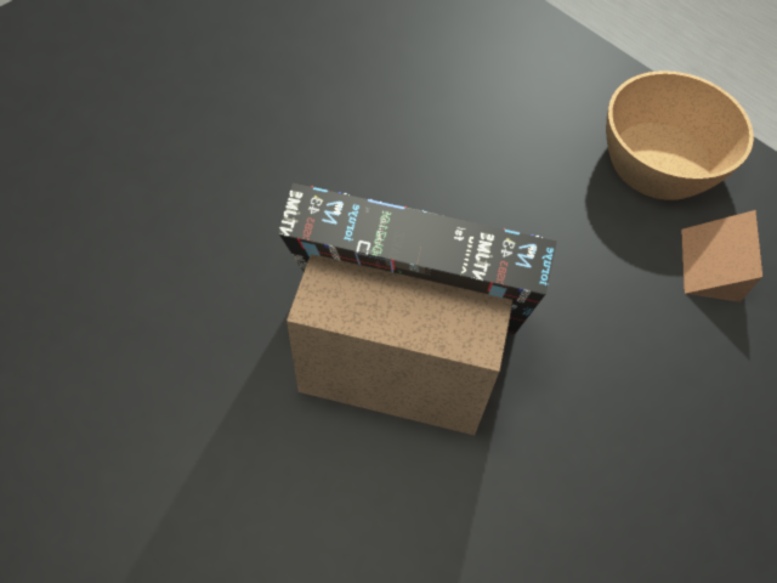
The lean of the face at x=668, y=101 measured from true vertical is 20 deg.
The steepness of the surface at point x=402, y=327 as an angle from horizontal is 0 deg.
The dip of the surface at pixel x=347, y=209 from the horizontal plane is 19 deg.
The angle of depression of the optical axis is 59 deg.
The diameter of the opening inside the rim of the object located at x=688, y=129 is 120 mm.
